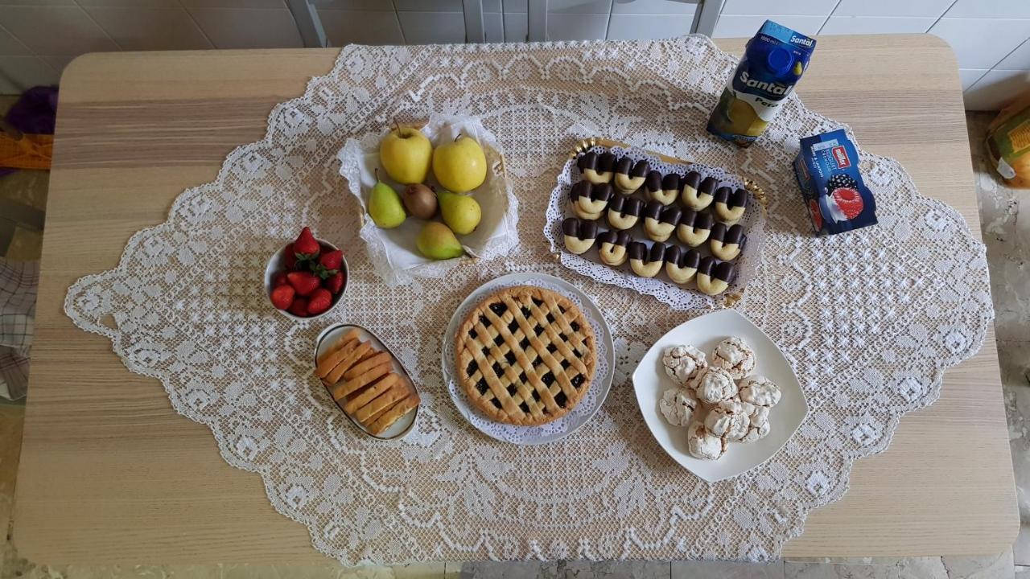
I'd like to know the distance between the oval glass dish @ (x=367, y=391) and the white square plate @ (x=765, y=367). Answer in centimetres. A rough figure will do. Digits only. 58
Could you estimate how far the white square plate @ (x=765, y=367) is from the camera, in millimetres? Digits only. 1072
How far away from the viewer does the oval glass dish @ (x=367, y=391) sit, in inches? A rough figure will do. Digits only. 41
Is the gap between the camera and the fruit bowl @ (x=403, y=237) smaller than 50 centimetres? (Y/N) N.
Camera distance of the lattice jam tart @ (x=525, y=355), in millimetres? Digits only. 1066
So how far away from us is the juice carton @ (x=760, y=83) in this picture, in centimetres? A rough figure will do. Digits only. 101
